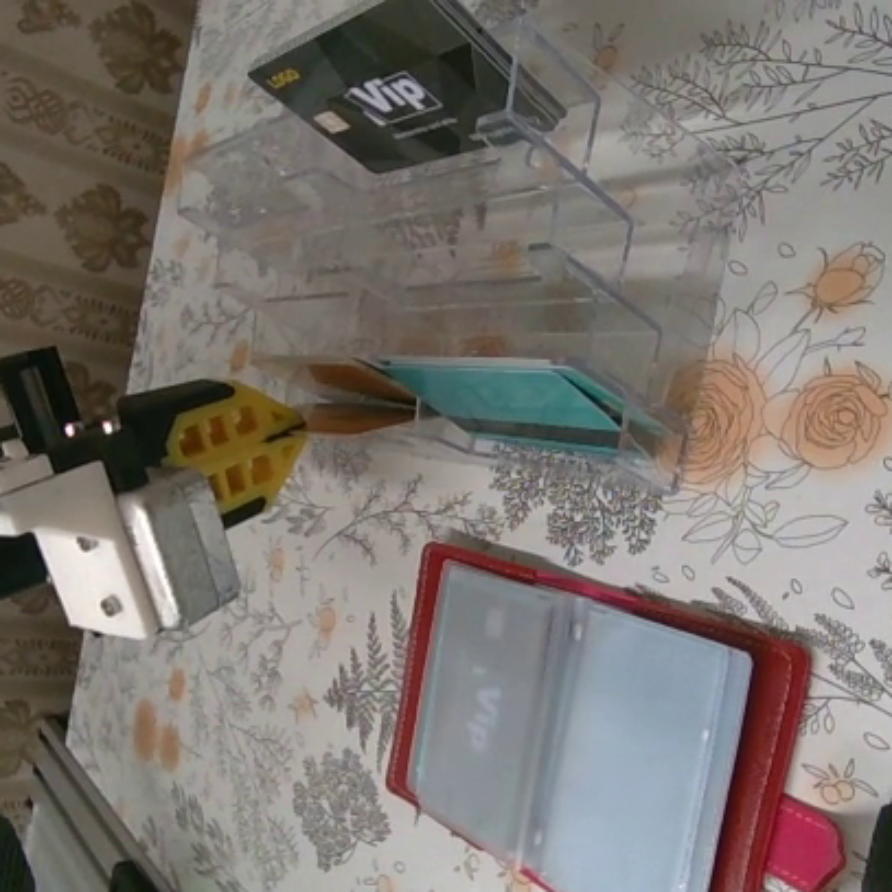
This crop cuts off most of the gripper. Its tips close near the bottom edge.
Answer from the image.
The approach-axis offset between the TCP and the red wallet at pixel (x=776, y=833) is 10.2 centimetres.
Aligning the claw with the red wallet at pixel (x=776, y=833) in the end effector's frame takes 9.0 centimetres right and 10.1 centimetres down.
